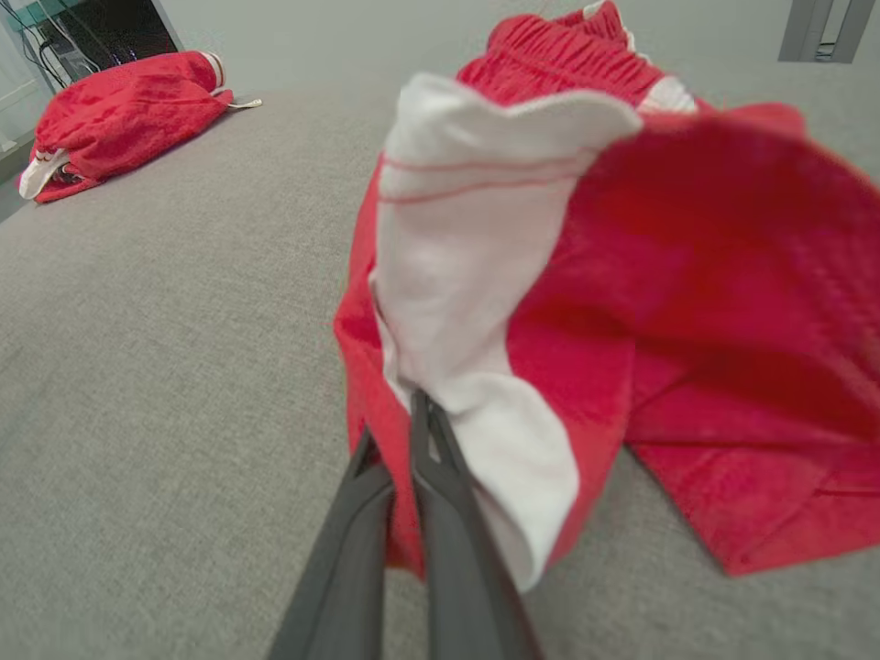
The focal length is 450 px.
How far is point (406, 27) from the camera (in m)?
0.62
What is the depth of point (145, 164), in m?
0.37
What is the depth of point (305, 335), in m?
0.17
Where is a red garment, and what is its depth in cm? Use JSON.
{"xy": [146, 104], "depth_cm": 35.4}
